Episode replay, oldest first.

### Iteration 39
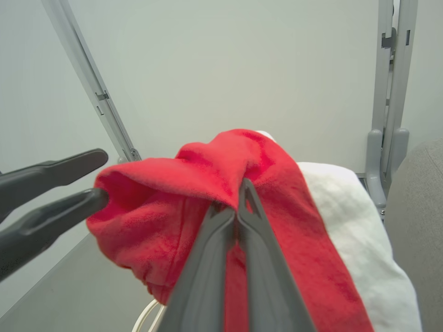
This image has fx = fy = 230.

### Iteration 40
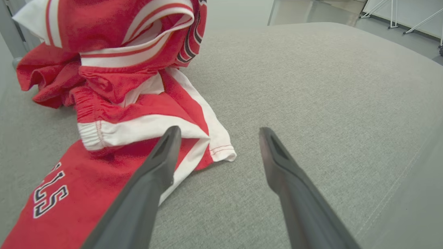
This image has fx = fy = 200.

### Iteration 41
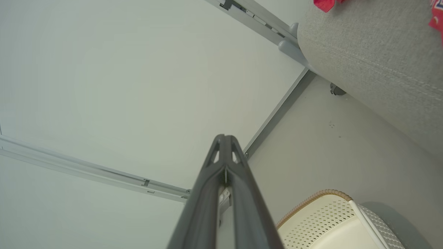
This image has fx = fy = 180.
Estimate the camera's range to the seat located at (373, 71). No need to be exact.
About 0.23 m.
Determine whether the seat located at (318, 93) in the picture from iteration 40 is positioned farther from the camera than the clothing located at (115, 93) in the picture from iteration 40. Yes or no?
yes
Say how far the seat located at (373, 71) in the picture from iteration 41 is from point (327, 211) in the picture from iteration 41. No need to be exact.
Roughly 0.37 m.
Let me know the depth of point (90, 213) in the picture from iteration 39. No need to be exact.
Roughly 0.11 m from the viewpoint.
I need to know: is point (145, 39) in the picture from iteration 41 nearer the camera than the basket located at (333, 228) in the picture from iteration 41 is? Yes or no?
no
